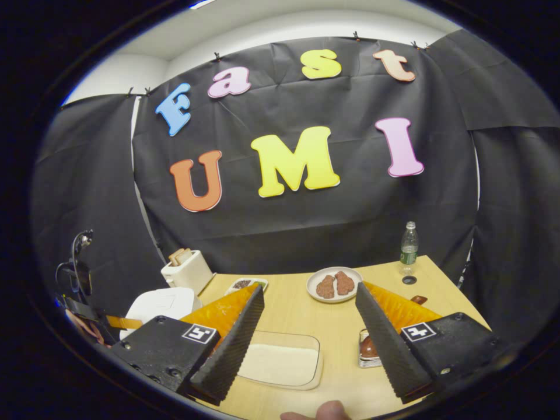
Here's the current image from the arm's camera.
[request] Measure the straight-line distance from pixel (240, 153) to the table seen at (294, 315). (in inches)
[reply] approx 30.4 inches
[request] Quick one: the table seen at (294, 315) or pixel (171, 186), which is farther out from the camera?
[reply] Pixel (171, 186), it's more distant.
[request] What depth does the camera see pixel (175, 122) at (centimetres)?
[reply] That's 81.4 centimetres.
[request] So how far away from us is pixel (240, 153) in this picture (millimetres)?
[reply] Maybe 819 millimetres.
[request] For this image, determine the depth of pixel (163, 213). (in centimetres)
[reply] It's about 89.5 centimetres away.
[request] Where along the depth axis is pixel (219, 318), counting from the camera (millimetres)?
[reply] It's 90 millimetres away.
